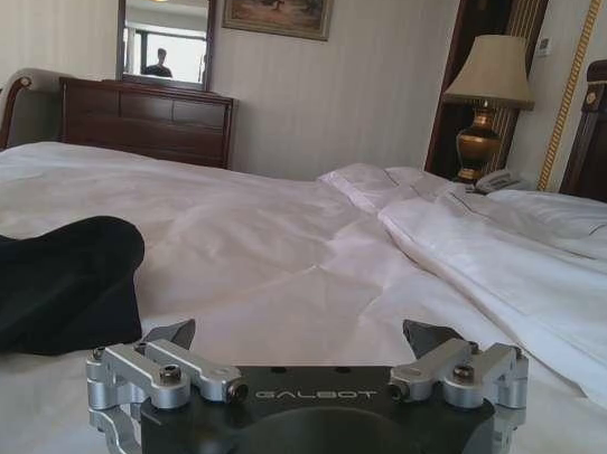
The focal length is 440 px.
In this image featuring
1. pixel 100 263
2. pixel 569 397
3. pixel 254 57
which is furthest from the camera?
pixel 254 57

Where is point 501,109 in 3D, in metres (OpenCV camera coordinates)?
(0.996, -0.598, 2.264)

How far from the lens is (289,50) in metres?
3.28

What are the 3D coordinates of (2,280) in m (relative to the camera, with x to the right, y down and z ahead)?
(-0.351, 0.062, 0.490)

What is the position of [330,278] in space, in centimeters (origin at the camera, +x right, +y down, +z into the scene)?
(3.9, 7.5, 63.9)

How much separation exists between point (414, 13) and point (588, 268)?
3.23 meters

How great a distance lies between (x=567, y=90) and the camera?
197.7 centimetres

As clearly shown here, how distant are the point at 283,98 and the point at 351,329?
305.9cm

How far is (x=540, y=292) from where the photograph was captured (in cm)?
52.6

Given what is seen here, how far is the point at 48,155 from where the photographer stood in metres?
1.25

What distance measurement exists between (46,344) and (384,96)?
3326mm

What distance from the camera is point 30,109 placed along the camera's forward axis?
272.0 cm

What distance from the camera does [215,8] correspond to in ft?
10.27

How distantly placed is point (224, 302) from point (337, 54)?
3.13 metres

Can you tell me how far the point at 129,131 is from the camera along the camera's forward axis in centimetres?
287.8

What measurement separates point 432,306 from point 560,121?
1.81 meters

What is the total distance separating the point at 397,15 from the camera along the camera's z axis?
3.27 meters

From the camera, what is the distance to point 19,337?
15.20 inches

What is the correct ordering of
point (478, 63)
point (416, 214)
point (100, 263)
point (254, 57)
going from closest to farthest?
point (100, 263) < point (416, 214) < point (478, 63) < point (254, 57)

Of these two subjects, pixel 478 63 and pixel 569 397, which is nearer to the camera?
pixel 569 397

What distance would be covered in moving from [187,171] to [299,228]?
24.06 inches

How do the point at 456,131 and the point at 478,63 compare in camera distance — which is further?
the point at 456,131

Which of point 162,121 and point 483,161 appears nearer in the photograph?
point 483,161
